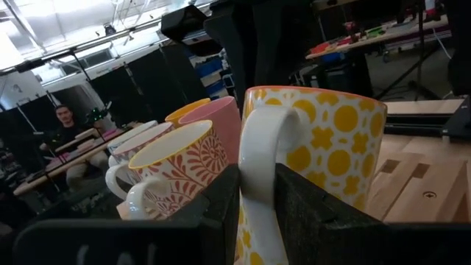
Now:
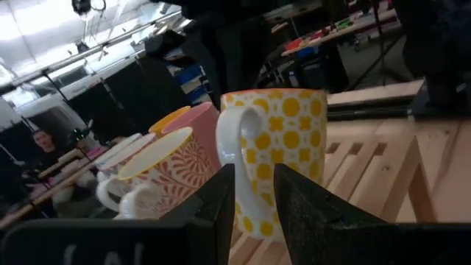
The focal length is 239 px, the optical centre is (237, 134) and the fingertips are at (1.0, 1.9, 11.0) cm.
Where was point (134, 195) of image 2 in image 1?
[142, 187]
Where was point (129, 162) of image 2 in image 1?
[142, 150]
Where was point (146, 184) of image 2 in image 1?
[156, 177]
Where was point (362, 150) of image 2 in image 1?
[398, 169]
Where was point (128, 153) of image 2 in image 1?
[142, 140]
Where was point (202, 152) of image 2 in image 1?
[220, 150]
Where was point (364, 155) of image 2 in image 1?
[401, 175]
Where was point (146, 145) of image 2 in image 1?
[161, 134]
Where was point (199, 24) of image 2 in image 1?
[232, 0]
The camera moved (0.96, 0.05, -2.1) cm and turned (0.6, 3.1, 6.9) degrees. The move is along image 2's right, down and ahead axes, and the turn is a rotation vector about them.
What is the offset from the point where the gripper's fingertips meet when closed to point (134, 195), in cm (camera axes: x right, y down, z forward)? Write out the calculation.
In image 1: (142, 187)
Lens distortion: small
Corrected for the turn = (142, 187) rotated by (-0.6, -3.1, -6.9) degrees = (134, 203)
Parallax in y = 203 - 195 = 8 px, too small to triangulate
Estimated depth ≈ 19.2 cm
Right of the camera = (x - centre x) × depth / focal length = (134 - 237) × 19.2 / 239 = -8.3 cm
Down from the camera = (y - centre y) × depth / focal length = (195 - 134) × 19.2 / 239 = 4.9 cm
From the fingertips = (right, down, depth) - fingertips = (-8.3, 4.9, 19.2) - (1.0, 1.9, 11.0) = (-9.3, 3.0, 8.2) cm
Between the fingers? no
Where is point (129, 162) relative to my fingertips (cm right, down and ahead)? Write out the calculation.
In image 1: (142, 150)
Lens distortion: small
Corrected for the turn = (142, 150) rotated by (-0.6, -3.1, -6.9) degrees = (129, 165)
Parallax in y = 165 - 162 = 3 px, too small to triangulate
Estimated depth ≈ 25.3 cm
Right of the camera = (x - centre x) × depth / focal length = (129 - 237) × 25.3 / 239 = -11.4 cm
Down from the camera = (y - centre y) × depth / focal length = (162 - 134) × 25.3 / 239 = 3.0 cm
From the fingertips = (right, down, depth) - fingertips = (-11.4, 3.0, 25.3) - (1.0, 1.9, 11.0) = (-12.4, 1.1, 14.3) cm
Between the fingers? no
